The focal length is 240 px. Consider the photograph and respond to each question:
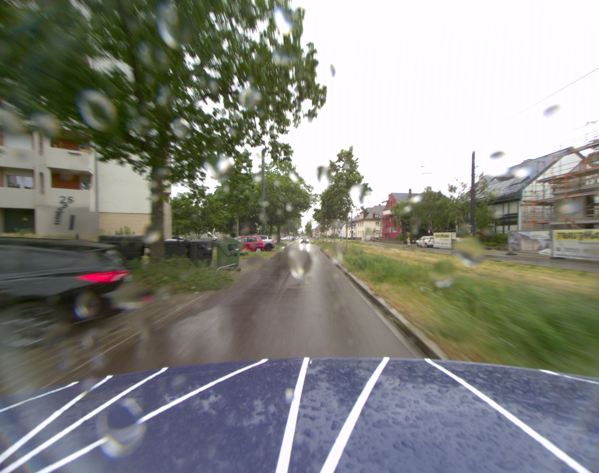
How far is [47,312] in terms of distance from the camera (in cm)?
330

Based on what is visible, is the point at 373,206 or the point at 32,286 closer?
the point at 32,286

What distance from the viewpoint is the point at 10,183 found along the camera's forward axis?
55.3ft

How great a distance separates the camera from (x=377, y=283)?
6.92 meters

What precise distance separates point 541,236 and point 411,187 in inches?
1773

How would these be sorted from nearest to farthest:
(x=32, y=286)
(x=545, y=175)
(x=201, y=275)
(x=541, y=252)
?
(x=32, y=286), (x=201, y=275), (x=541, y=252), (x=545, y=175)

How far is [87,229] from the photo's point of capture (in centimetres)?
1837

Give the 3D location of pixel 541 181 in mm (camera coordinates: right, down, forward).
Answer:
(23885, -5397, 22568)

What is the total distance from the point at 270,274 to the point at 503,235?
30356mm

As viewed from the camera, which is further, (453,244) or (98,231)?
(453,244)

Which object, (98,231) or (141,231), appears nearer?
(98,231)

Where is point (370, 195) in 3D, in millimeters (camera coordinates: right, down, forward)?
(4743, -2684, 15508)

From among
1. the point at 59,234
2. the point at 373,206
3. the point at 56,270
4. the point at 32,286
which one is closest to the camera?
the point at 32,286

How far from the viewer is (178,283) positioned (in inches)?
262

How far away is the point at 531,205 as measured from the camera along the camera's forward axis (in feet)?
85.7

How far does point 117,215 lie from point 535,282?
25142mm

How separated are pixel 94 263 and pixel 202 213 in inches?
951

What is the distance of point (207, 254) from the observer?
9598 millimetres

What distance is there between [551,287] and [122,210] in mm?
25197

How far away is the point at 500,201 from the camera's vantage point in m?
29.1

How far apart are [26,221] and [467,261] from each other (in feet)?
95.6

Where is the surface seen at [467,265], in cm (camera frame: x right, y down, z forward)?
(896, 155, 1226)

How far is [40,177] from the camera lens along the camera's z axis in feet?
53.4
